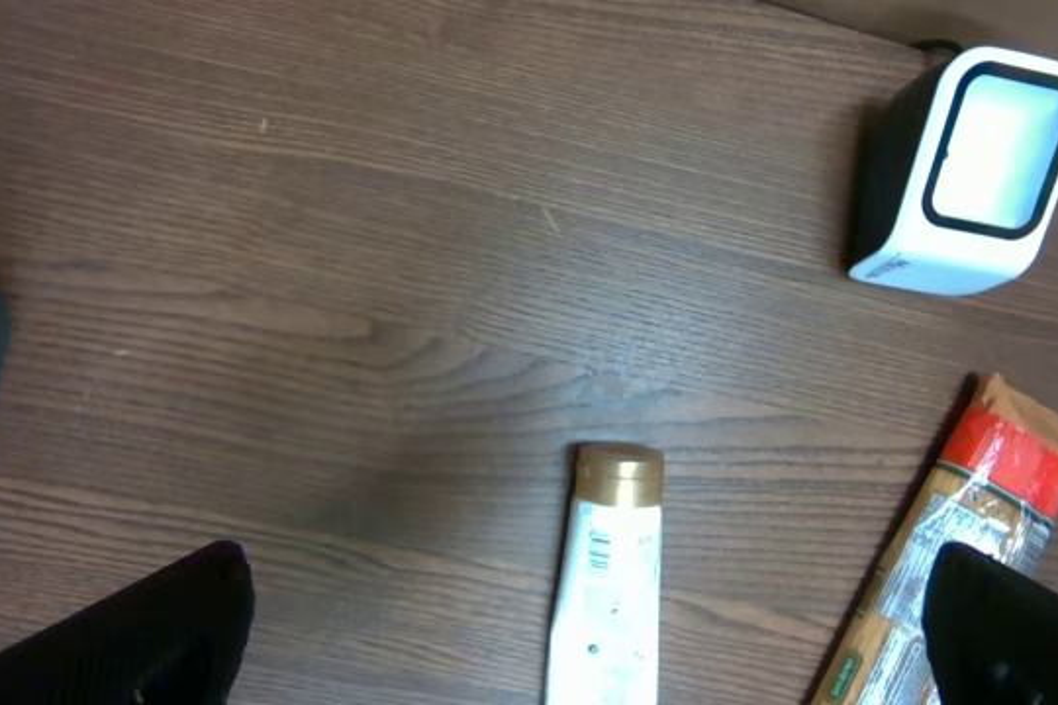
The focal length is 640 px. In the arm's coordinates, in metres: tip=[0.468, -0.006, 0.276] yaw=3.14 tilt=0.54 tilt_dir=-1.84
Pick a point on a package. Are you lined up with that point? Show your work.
Package: at (1013, 463)
Where the gripper would land: (502, 441)
Gap right in the picture ≈ 0.306 m
Gap up in the picture ≈ -0.012 m
Picture right, in the arm's axes = (cos(yaw), sin(yaw)) = (cos(3.14), sin(3.14)) = (-1.000, 0.002)
Picture up, in the arm's axes = (-sin(yaw), cos(yaw)) = (-0.002, -1.000)
Move = gap right × picture right + gap up × picture up = 0.306 × (-1.000, 0.002) + (-0.012) × (-0.002, -1.000) = (-0.306, 0.013) m
New position = tip + move = (0.468, -0.006) + (-0.306, 0.013) = (0.162, 0.007) m
Distance to move = √((-0.306)² + 0.013²) = 0.306 m
Lined up (within 0.02 m)? 0.306 ≥ 0.02, so no
